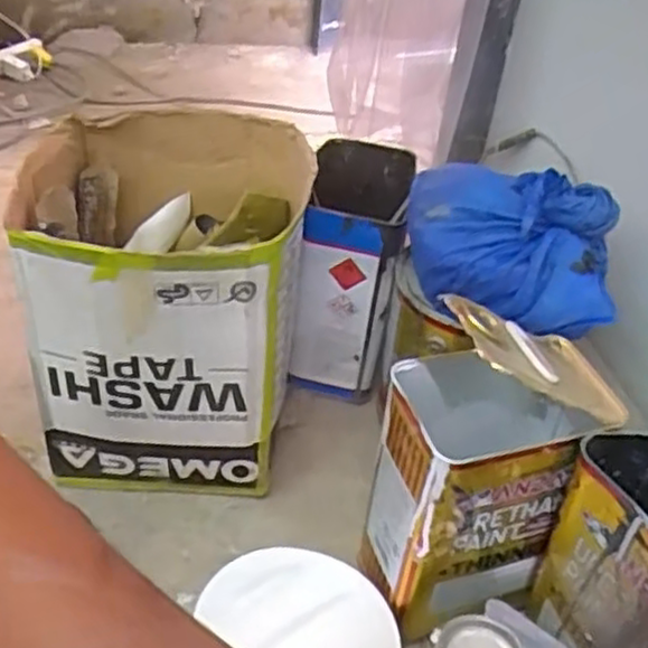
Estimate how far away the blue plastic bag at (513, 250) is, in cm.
72.9
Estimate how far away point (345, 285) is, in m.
0.872
